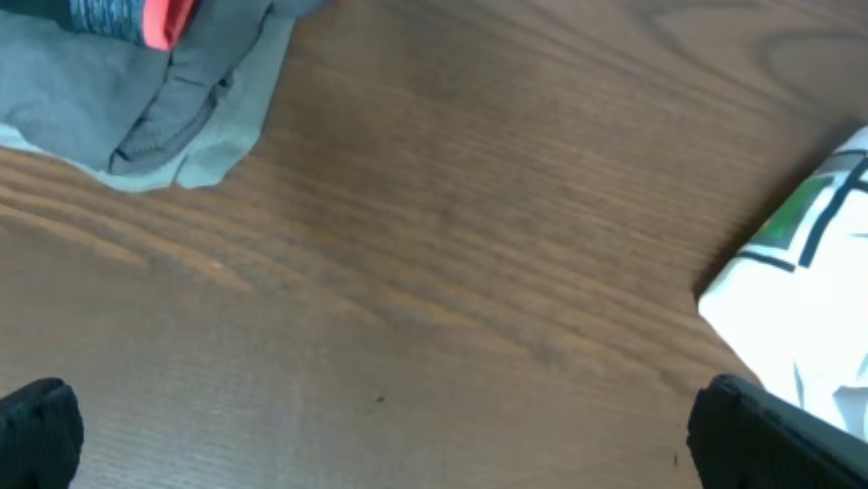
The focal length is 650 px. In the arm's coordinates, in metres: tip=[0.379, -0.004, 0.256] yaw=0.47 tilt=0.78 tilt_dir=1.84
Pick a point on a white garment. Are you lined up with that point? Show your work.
White garment: at (857, 350)
Where the gripper would land if lowered vertically: (290, 392)
Offset right in the image ~ 0.312 m
Offset up in the image ~ 0.023 m
Image right, in the arm's axes = (cos(yaw), sin(yaw)) = (cos(0.47), sin(0.47)) = (0.892, 0.453)
Image up, in the arm's axes = (-sin(yaw), cos(yaw)) = (-0.453, 0.892)
Move = offset right * image right + offset up * image up = 0.312 * (0.892, 0.453) + 0.023 * (-0.453, 0.892) = (0.268, 0.162) m
New position = tip + move = (0.379, -0.004) + (0.268, 0.162) = (0.647, 0.158) m
Distance to move = sqrt(0.268**2 + 0.162**2) = 0.313 m
Lined up (within 0.02 m)? 0.313 >= 0.02, so no
